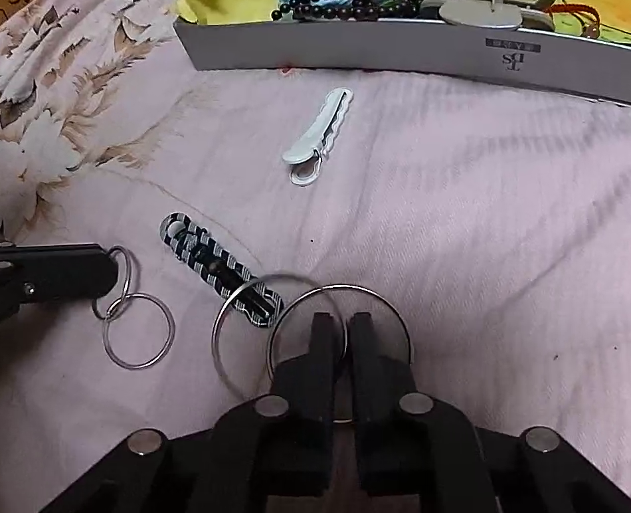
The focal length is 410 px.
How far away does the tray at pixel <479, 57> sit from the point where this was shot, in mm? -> Around 148 millimeters.
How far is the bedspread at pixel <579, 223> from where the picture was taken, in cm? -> Around 11.6 centimeters.
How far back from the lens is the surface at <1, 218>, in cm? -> Looks like 19.4 centimeters.
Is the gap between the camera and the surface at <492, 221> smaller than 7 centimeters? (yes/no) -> No
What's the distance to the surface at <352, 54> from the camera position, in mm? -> Depth: 174 millimeters.
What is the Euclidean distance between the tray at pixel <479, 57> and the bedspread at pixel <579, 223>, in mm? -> 83 millimeters or so.
